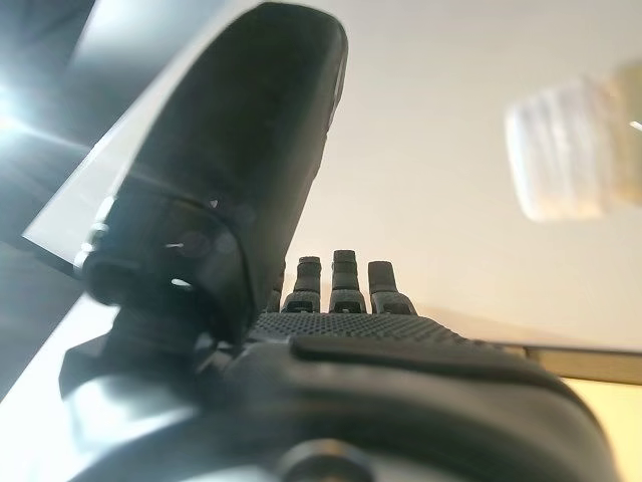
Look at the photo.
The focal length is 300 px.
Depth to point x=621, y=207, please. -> 24.2 centimetres, roughly.
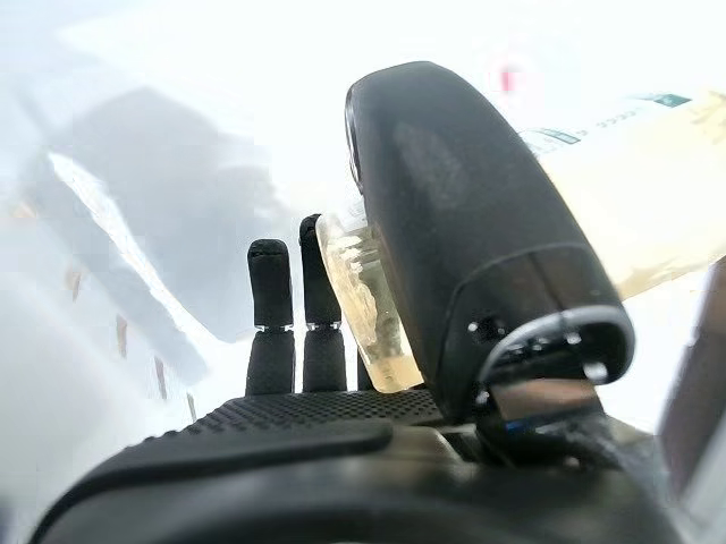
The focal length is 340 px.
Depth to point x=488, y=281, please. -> 5.0 centimetres, roughly.
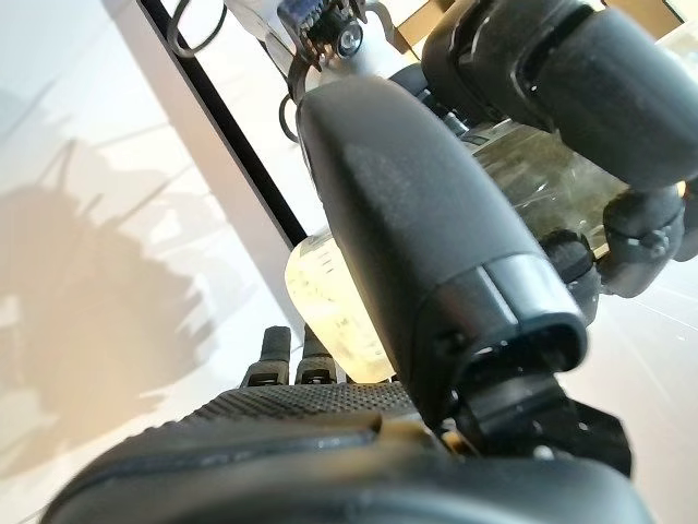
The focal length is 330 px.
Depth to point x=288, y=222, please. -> 31.6 centimetres, roughly.
